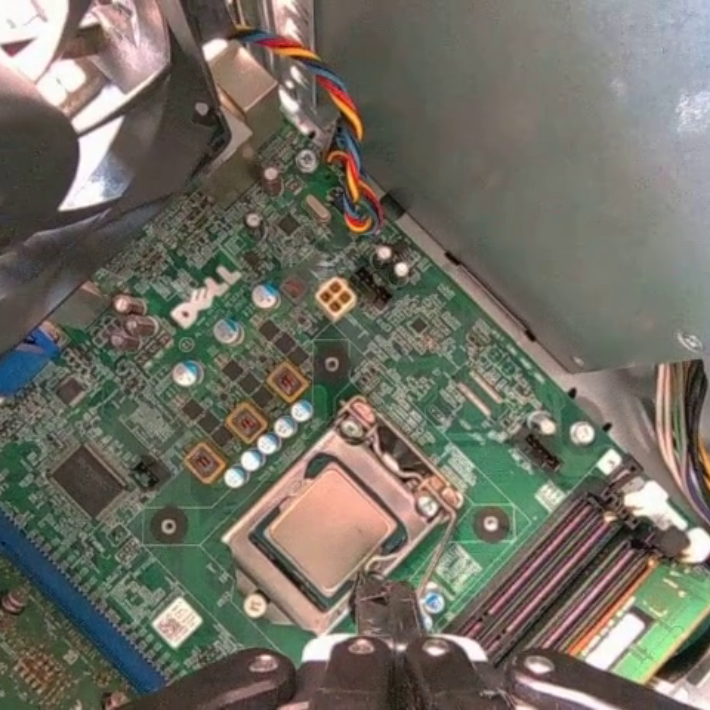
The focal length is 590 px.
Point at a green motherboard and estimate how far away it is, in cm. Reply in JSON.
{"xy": [150, 440], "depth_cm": 19.5}
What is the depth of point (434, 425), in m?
0.20
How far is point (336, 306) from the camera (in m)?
0.20
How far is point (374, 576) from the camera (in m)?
0.19
